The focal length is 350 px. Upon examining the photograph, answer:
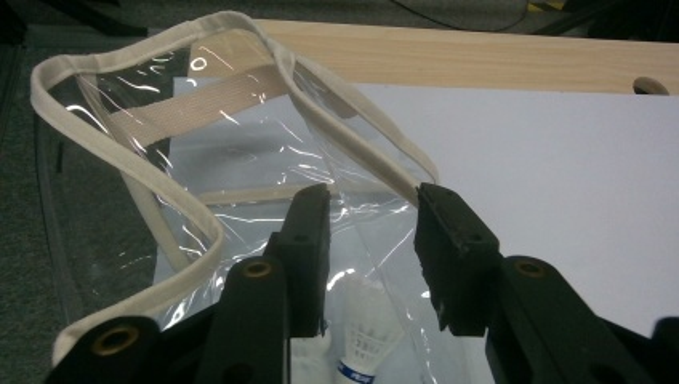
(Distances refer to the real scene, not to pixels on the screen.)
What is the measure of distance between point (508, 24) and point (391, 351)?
5.001 ft

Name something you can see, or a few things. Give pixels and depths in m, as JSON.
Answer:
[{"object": "shuttlecock", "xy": [369, 332], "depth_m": 0.246}]

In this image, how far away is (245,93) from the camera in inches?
9.54

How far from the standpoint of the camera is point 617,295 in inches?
11.84

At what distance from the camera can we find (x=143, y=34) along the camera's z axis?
3.526 feet

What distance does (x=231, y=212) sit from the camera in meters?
0.28

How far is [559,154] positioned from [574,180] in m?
0.03

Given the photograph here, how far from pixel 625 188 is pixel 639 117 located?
100 mm

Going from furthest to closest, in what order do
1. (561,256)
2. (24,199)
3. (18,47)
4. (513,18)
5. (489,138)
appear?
(513,18)
(18,47)
(24,199)
(489,138)
(561,256)

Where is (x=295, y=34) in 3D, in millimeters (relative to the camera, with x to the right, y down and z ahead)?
(-47, -174, 383)

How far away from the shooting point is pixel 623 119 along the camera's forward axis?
1.238 feet

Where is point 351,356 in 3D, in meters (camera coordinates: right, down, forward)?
(0.009, 0.112, 0.235)

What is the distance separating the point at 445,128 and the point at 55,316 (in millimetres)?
938

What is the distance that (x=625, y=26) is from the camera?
51.43 inches

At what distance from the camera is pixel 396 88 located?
0.35 m

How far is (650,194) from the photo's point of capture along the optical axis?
34.5 cm

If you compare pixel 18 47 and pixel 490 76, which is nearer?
pixel 490 76

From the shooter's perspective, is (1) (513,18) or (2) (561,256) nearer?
(2) (561,256)
